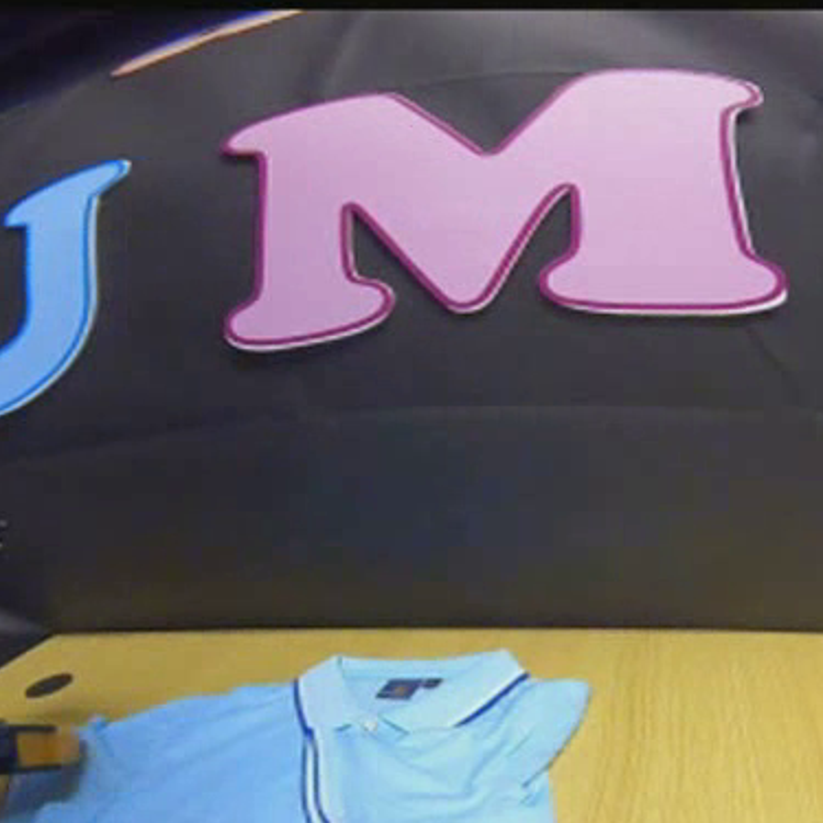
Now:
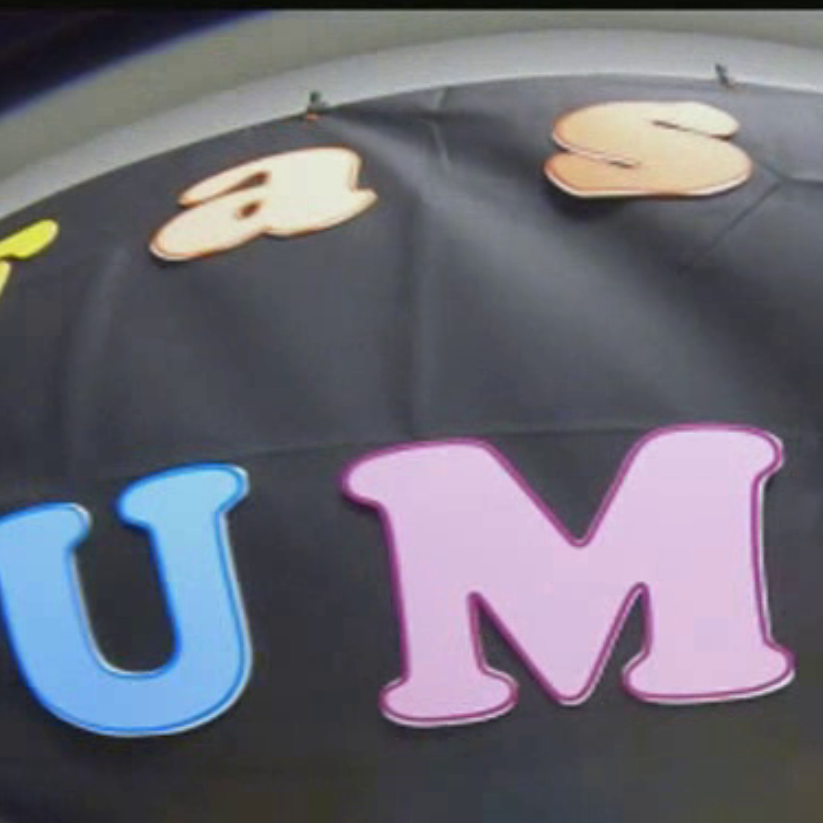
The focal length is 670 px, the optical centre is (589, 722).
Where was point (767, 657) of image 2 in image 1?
[747, 270]
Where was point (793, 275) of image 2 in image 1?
out of view
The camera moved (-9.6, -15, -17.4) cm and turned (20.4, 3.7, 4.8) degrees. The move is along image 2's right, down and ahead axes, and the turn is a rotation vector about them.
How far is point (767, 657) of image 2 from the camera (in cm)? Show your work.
Match in image 1: (747, 270)
Lens distortion: too large to triangulate
Depth by eye ~ 57.4 cm
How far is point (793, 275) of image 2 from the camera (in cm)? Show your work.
Match in image 1: out of view, so can't triangulate
Depth by eye ~ 39.6 cm
